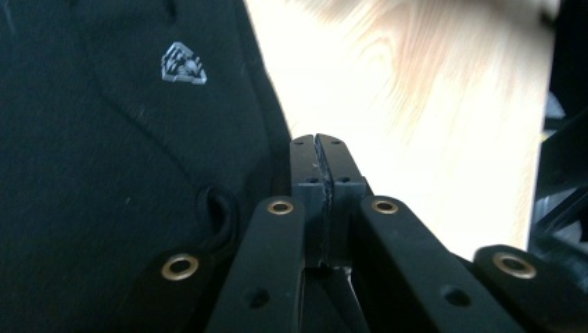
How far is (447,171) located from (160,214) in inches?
5.31

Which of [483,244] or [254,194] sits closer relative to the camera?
[254,194]

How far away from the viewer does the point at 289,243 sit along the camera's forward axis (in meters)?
0.063

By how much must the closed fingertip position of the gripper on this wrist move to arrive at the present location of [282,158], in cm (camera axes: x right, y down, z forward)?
(-1.4, -0.5, 0.1)

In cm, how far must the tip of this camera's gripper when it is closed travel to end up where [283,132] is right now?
2.2

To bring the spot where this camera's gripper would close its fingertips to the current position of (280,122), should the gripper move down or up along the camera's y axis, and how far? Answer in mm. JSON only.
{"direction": "up", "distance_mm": 19}

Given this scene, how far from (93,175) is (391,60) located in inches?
5.97

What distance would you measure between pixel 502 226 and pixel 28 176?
19.8 cm

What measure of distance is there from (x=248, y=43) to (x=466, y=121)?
0.421 ft

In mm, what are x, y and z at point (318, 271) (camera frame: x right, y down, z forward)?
(7, 32, 92)

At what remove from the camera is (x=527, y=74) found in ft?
0.686

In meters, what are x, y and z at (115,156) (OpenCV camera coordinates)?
(-0.057, -0.003, 0.096)

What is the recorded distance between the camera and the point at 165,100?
10.6 cm

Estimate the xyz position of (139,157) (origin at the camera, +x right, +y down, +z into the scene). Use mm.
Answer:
(-51, -3, 98)

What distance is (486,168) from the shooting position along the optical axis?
6.45 inches

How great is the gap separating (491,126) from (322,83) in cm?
11.0

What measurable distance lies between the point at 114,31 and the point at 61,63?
21 mm

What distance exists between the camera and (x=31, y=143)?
8.9 cm

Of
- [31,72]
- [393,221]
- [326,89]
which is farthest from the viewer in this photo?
[326,89]

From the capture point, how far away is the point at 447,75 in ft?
0.587

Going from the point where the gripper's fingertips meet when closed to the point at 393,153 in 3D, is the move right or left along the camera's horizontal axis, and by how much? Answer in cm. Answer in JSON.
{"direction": "right", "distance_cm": 3.8}

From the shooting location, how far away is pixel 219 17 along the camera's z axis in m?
0.129

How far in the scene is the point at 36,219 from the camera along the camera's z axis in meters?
0.083

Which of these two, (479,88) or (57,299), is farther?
(479,88)

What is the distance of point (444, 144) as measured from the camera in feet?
0.522

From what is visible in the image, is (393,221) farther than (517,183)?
No

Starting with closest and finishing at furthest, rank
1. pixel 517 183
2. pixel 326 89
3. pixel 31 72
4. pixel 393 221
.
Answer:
pixel 393 221, pixel 31 72, pixel 326 89, pixel 517 183
